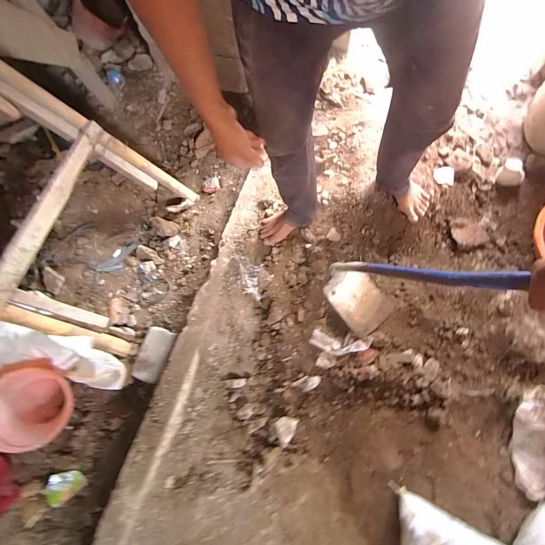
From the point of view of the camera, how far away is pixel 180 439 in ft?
3.144

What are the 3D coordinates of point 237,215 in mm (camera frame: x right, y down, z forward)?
(-135, -218, 1135)

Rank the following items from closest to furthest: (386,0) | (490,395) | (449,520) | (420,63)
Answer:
(386,0) → (420,63) → (449,520) → (490,395)

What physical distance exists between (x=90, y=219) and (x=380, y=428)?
1.300 metres

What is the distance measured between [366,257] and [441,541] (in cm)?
81.2

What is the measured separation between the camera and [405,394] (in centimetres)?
96.2

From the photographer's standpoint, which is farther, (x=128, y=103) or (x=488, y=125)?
(x=128, y=103)

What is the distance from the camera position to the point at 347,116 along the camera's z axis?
119.5 centimetres

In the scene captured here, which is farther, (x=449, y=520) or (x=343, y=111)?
(x=343, y=111)

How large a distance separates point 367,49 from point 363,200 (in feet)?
2.582

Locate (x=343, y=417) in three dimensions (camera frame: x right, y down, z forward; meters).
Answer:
(0.228, 0.468, 0.960)

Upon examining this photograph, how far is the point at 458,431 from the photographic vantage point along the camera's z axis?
92.8cm

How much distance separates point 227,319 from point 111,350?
1.360 ft

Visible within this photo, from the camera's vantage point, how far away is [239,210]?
1.145 metres

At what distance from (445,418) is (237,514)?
0.695 m

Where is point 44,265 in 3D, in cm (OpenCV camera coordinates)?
(-85.4, -2.7, 111.2)

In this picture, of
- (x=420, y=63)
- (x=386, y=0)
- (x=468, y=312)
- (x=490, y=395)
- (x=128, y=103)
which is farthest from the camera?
(x=128, y=103)

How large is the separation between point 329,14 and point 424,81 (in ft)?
0.777

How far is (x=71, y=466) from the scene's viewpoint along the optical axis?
3.236ft

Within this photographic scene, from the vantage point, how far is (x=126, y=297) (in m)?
1.168

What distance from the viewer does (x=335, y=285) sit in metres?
1.069

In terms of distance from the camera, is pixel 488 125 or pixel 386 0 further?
pixel 488 125

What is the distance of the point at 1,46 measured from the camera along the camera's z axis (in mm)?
938
